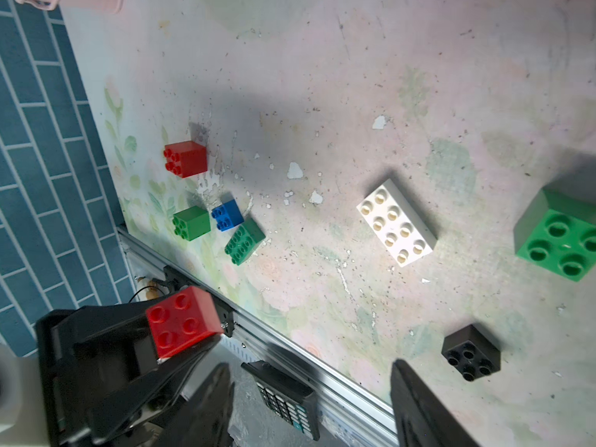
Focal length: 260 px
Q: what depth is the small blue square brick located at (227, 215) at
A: Somewhere near 13.5 inches.
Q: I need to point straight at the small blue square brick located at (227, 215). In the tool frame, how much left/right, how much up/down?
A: Shift 4.1 inches to the left and 2.3 inches down.
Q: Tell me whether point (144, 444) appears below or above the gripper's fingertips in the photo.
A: Point (144, 444) appears below the gripper's fingertips in the photo.
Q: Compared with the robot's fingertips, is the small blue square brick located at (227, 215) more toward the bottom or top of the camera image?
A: The small blue square brick located at (227, 215) is closer to the top edge than the robot's fingertips.
